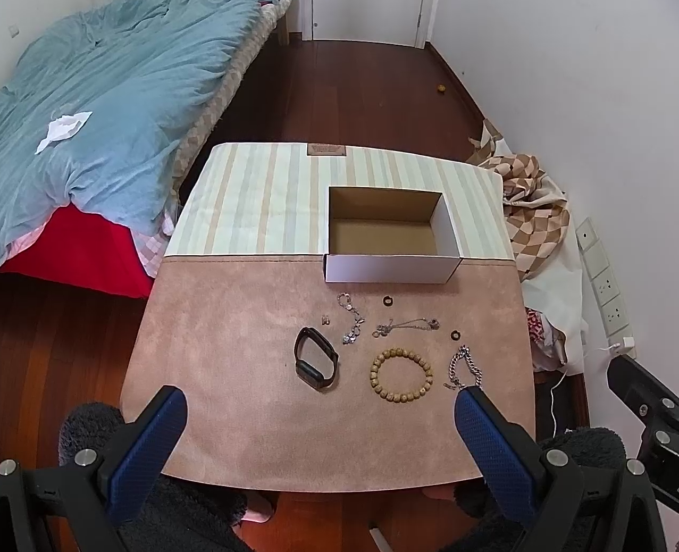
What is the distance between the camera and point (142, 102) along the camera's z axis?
461mm

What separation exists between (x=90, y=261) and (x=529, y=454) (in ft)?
2.693

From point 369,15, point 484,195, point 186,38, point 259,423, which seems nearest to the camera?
point 259,423

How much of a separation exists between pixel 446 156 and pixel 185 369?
1.332 m

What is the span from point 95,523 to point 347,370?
36.6 cm

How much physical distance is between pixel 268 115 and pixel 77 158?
1171 mm

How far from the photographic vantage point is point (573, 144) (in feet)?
2.619

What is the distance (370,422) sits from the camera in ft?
1.185

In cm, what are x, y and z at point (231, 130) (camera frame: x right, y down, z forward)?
(-48.6, -67.6, 133.1)

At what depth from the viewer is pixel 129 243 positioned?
1.790ft

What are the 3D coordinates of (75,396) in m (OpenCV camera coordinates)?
(-0.796, 0.356, 0.695)

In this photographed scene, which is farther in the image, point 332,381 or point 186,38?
point 186,38

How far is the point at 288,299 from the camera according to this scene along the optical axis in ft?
1.432

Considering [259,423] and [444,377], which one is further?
[444,377]

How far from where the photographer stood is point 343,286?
0.452 metres

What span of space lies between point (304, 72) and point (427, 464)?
1.986 metres

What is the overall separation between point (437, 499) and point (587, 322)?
25.97 inches

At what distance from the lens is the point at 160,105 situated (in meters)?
0.484

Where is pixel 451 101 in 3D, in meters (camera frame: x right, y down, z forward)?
(0.651, -0.997, 1.599)

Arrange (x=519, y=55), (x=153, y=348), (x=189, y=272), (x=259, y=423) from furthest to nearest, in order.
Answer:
(x=519, y=55), (x=189, y=272), (x=153, y=348), (x=259, y=423)

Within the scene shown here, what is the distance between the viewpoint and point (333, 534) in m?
0.602

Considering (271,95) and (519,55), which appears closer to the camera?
(519,55)

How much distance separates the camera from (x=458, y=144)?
1.382 meters
